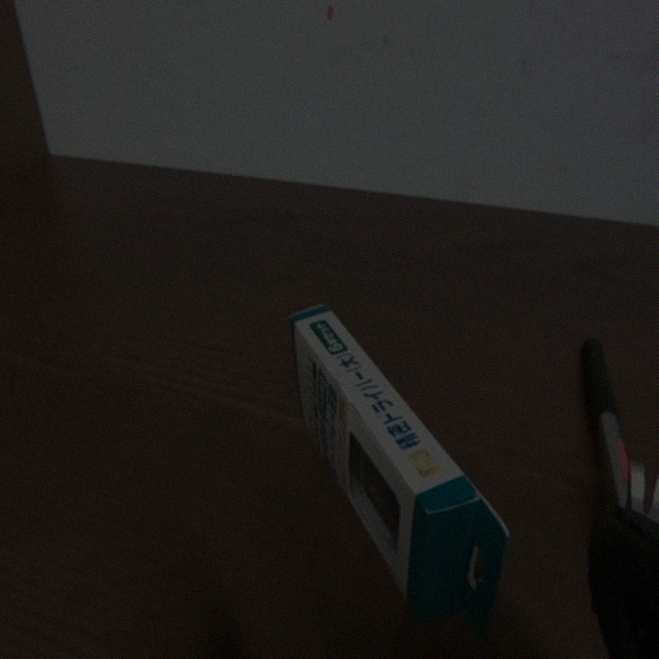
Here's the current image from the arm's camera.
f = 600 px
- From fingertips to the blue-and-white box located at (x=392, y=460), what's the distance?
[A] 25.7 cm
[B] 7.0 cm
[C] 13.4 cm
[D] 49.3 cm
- C
